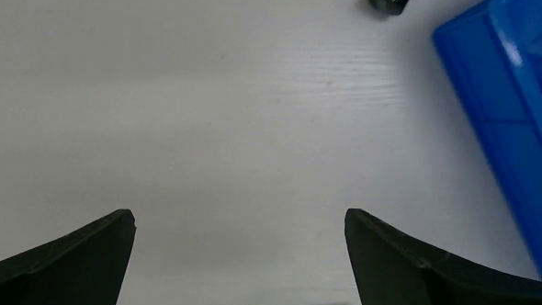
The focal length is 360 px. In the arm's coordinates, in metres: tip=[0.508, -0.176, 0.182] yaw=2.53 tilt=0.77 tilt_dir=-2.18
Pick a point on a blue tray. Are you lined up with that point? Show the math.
Blue tray: pixel (490, 47)
Going straight down, the gripper lands at: (243, 173)
Error right in the image ≈ 0.165 m
Error up in the image ≈ 0.091 m
Image right, in the arm's axes = (cos(yaw), sin(yaw)) = (cos(2.53), sin(2.53)) = (-0.819, 0.574)
Image up, in the arm's axes = (-sin(yaw), cos(yaw)) = (-0.574, -0.819)
Move = error right × image right + error up × image up = 0.165 × (-0.819, 0.574) + 0.091 × (-0.574, -0.819) = (-0.187, 0.020) m
Goal = tip + move = (0.508, -0.176) + (-0.187, 0.020) = (0.321, -0.156) m
Length of the move = √((-0.187)² + 0.020²) = 0.188 m
Lined up (within 0.02 m)? 0.188 ≥ 0.02, so no
